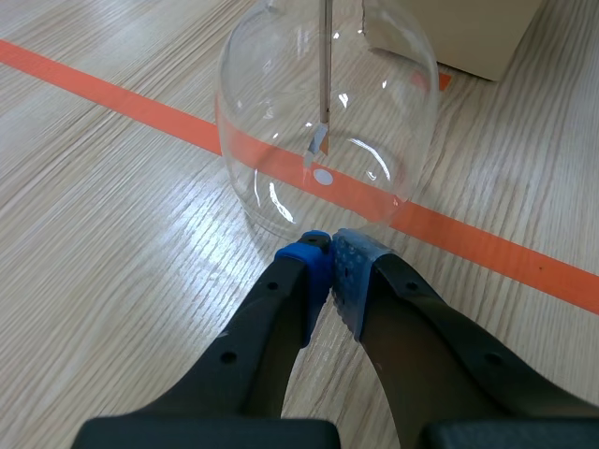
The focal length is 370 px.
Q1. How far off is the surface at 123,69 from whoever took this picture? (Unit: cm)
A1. About 26.4 cm.

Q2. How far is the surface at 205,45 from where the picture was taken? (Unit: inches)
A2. 10.9 in from the camera.

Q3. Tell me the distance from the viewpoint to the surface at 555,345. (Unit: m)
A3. Roughly 0.155 m.

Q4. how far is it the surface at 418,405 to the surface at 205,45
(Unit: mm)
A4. About 280 mm.

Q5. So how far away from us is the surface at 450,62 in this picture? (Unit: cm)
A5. Roughly 24.8 cm from the viewpoint.

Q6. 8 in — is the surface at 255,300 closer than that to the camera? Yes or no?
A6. Yes

